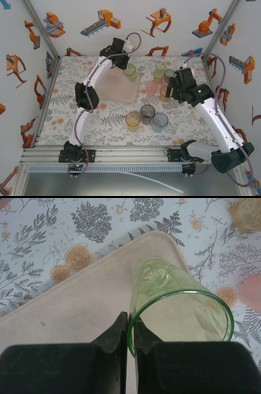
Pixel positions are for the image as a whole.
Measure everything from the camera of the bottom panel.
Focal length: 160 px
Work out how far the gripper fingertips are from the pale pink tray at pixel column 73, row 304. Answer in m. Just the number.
0.15

